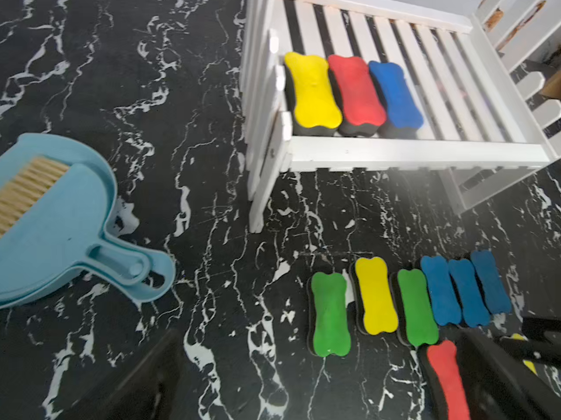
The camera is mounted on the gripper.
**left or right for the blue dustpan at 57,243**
left

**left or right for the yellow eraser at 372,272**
right

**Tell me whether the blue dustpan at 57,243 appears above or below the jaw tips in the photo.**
above

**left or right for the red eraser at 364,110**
right

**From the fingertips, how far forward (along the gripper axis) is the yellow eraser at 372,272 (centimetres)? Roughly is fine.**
18

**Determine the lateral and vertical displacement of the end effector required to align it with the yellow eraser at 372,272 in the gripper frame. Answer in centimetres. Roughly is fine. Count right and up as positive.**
6, -14

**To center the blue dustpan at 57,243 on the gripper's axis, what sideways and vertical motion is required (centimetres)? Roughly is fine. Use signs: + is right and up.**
-22, -7

